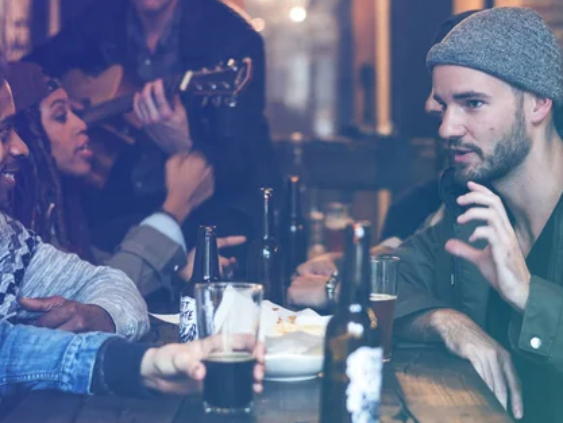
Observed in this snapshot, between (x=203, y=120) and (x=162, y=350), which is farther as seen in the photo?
(x=203, y=120)

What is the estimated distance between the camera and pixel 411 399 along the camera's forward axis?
5.74 ft

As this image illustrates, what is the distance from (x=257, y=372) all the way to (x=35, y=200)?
149 centimetres

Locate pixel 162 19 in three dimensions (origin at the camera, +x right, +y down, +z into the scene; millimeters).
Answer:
(-448, -723, 4031)

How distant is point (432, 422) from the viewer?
1.60 m

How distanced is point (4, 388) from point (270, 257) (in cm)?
80

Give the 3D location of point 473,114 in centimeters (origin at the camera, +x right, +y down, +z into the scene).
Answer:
(44, -22, 245)

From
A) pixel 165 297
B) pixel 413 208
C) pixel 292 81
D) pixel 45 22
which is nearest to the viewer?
pixel 165 297

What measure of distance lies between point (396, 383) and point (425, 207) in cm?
173

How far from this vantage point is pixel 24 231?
92.9 inches

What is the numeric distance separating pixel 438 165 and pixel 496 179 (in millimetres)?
1944

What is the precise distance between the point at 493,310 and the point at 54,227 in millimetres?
1281

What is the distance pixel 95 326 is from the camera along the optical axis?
2.15m

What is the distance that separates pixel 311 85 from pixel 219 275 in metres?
16.0

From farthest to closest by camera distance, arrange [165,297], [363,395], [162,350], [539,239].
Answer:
[165,297] > [539,239] > [162,350] > [363,395]

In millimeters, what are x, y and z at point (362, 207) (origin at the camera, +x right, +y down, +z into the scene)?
(609, -30, 8028)

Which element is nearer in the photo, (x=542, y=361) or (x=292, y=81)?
(x=542, y=361)

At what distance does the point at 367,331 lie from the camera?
1474 mm

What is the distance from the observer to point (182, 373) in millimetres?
1682

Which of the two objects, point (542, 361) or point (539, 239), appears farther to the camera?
point (539, 239)

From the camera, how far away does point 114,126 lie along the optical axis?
3.87 m

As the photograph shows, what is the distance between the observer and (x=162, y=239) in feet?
9.68

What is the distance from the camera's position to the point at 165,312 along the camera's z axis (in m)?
2.67
